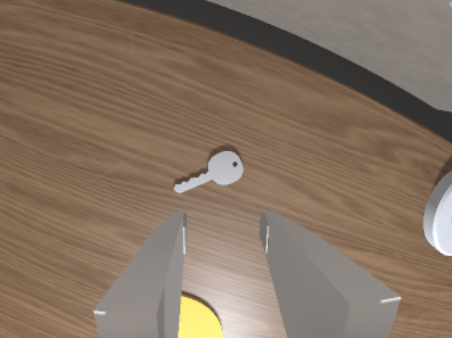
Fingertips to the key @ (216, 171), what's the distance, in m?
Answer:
0.104 m.
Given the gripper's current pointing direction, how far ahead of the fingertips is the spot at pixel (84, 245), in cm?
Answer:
11.1 cm.
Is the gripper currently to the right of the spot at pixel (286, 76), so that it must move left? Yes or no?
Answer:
No.
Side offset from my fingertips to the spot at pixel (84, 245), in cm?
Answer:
Left 11.6 cm.
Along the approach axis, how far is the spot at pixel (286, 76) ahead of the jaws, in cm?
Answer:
10.4 cm.
